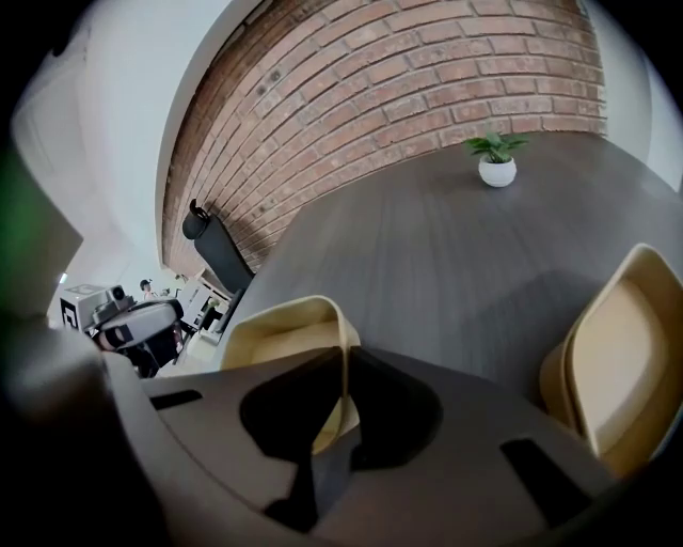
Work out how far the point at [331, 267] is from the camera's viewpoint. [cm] It's 27.9cm away.
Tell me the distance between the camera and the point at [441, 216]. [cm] It's 22.1cm away.
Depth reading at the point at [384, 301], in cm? Somewhere near 18.5cm.
